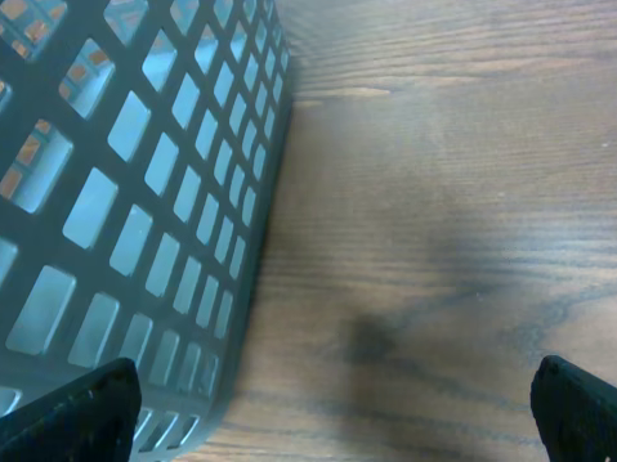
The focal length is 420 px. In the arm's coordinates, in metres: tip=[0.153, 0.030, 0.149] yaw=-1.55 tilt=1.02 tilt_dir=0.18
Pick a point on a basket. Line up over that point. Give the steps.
Basket: pixel (104, 107)
Where the gripper would land: (402, 438)
Offset right in the image ≈ -0.072 m
Offset up in the image ≈ 0.085 m
Image right, in the arm's axes = (cos(yaw), sin(yaw)) = (cos(-1.55), sin(-1.55)) = (0.021, -1.000)
Image up, in the arm's axes = (-sin(yaw), cos(yaw)) = (1.000, 0.021)
Move = offset right × image right + offset up × image up = -0.072 × (0.021, -1.000) + 0.085 × (1.000, 0.021) = (0.083, 0.074) m
Goal = tip + move = (0.153, 0.030) + (0.083, 0.074) = (0.236, 0.104) m
Distance to move = √(0.083² + 0.074²) = 0.111 m
Lined up before the move (within 0.02 m)? 0.111 ≥ 0.02, so no
